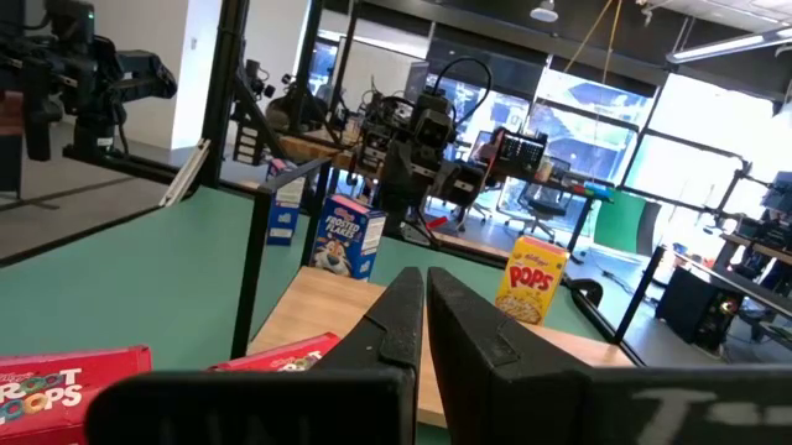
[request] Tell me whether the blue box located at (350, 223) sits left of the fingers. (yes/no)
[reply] yes
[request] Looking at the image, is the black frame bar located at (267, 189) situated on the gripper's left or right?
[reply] The black frame bar located at (267, 189)? left.
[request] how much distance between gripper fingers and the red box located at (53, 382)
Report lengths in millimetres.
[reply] Something like 161 millimetres.
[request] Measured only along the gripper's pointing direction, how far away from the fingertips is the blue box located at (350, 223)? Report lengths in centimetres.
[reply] 37.2 centimetres ahead.
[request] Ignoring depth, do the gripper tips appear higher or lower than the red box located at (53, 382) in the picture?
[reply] The gripper tips are higher in the picture.
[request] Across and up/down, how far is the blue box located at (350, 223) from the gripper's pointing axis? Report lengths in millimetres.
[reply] Move 65 millimetres to the left and 122 millimetres down.
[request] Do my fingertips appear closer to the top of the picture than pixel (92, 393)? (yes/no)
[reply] Yes.
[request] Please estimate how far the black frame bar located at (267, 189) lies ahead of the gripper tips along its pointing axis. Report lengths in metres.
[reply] That'd be 0.157 metres.
